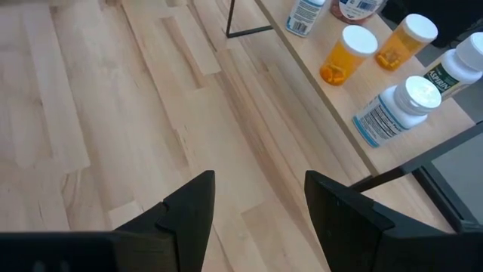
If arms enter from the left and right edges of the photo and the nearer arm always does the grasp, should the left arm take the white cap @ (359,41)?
no
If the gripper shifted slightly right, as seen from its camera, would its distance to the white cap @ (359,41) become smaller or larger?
smaller
